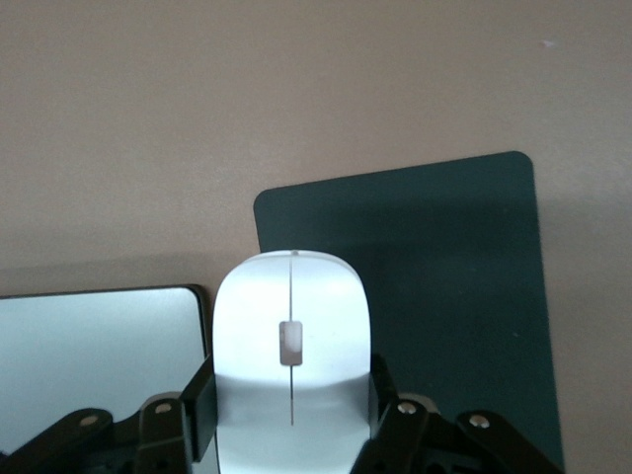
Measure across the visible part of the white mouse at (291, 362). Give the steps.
True size ≈ 5.5 cm
Opposite edges: (214, 362), (369, 362)
Size in pixels = 369 - 214 = 155 px
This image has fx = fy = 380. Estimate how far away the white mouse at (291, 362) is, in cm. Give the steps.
Distance from the camera = focal length · true size / size in pixels = 380 · 5.5 / 155 = 13.5 cm
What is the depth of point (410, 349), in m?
0.233
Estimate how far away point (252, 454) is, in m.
0.138
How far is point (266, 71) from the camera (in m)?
0.226
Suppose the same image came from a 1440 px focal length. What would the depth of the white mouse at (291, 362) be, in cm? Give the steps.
Distance from the camera = focal length · true size / size in pixels = 1440 · 5.5 / 155 = 51.1 cm
